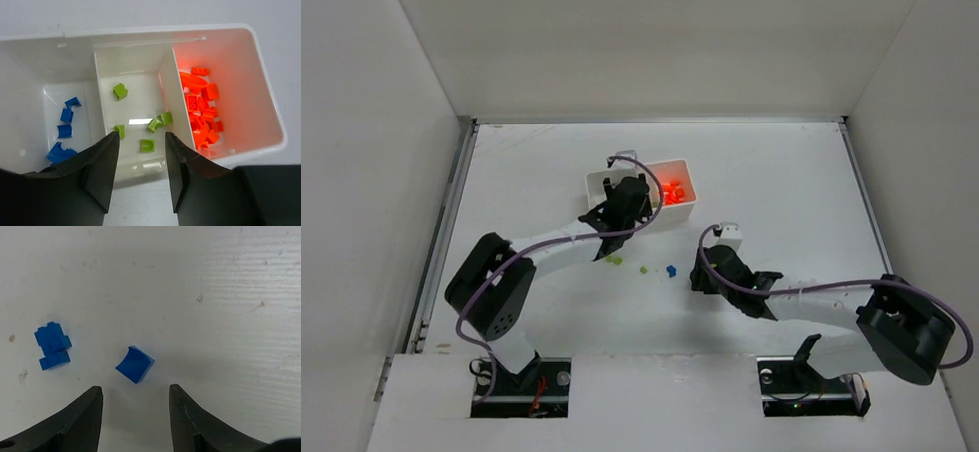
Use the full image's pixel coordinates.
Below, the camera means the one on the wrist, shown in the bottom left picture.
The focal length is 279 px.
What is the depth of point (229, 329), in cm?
15.2
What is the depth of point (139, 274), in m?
0.163
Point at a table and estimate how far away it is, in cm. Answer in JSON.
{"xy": [235, 269], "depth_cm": 14.8}
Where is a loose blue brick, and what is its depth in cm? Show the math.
Pixel: (135, 364)
Opposite edges: (126, 377), (143, 351)
Size in pixels = √((143 − 126)² + (377 − 351)²) = 31 px
Physical size ≈ 1.8 cm
Distance from the camera = focal length × physical size ÷ size in pixels = 279 × 1.8 ÷ 31 = 16.2 cm
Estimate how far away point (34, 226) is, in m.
0.180
